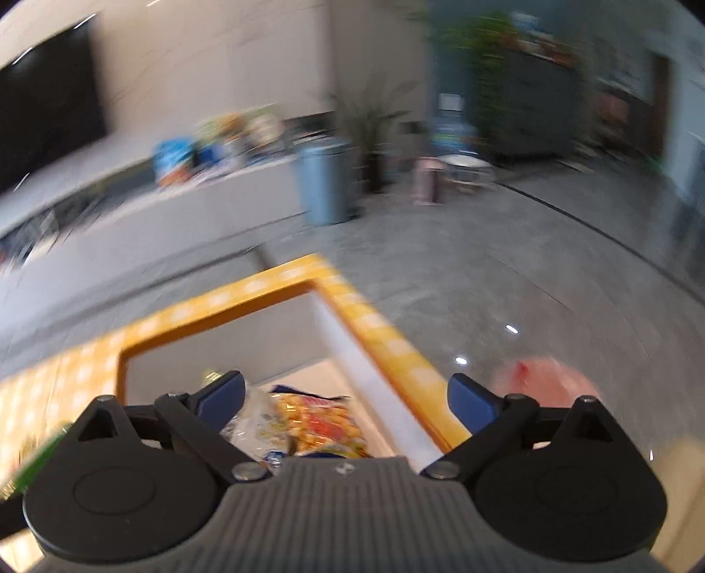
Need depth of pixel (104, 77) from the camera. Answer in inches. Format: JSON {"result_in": 40.4}
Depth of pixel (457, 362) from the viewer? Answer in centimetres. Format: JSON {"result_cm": 87.4}
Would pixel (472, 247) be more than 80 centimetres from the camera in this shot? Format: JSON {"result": true}
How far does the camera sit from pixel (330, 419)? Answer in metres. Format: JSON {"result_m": 0.277}
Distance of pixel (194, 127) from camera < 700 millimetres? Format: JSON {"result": false}
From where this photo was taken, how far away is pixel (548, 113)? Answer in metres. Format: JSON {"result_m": 2.046}
